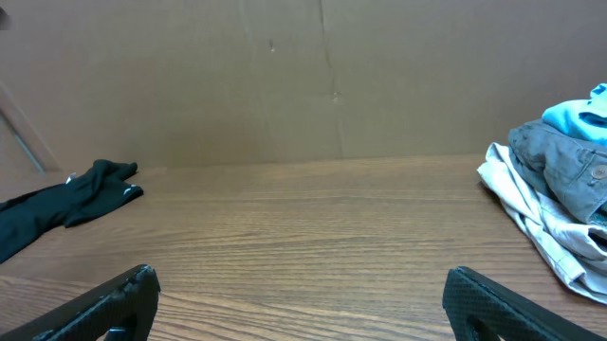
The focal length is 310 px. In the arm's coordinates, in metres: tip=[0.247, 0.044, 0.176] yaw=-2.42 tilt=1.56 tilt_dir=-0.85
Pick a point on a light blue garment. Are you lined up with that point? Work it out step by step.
Light blue garment: at (579, 116)
Going straight down, the gripper lands: below the picture
Error right in the picture ≈ 0.311 m
Error up in the picture ≈ 0.272 m
Picture right, in the arm's axes = (cos(yaw), sin(yaw)) = (cos(-2.42), sin(-2.42)) = (-0.751, -0.661)
Picture up, in the arm's axes = (-sin(yaw), cos(yaw)) = (0.661, -0.751)
Move = error right × picture right + error up × picture up = 0.311 × (-0.751, -0.661) + 0.272 × (0.661, -0.751) = (-0.054, -0.410) m
Goal = tip + move = (0.247, 0.044) + (-0.054, -0.410) = (0.193, -0.366) m
Distance to move = √((-0.054)² + (-0.410)²) = 0.414 m
Lined up (within 0.02 m)? 0.414 ≥ 0.02, so no
